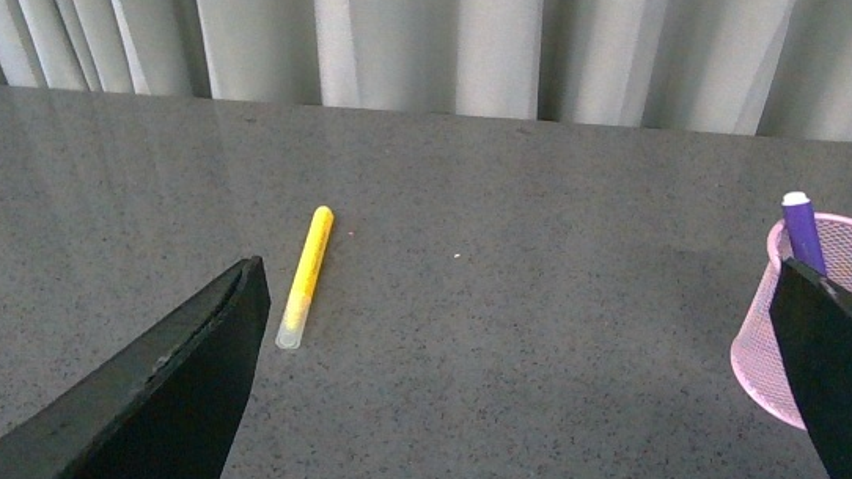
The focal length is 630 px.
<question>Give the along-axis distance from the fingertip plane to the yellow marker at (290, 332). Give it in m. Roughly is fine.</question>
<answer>0.21</answer>
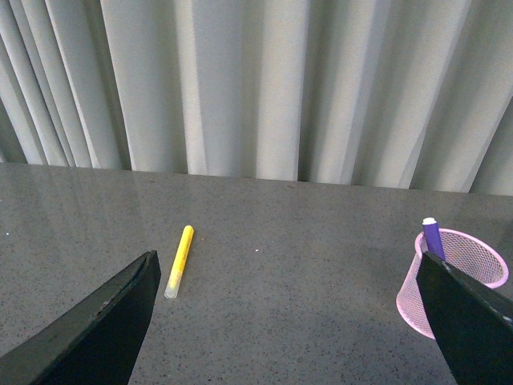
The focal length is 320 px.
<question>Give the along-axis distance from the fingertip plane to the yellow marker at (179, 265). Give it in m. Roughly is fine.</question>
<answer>0.25</answer>
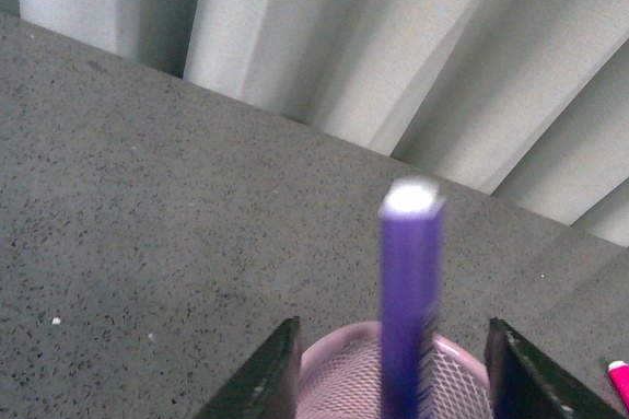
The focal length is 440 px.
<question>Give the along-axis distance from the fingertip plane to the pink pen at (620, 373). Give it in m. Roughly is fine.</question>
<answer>0.17</answer>
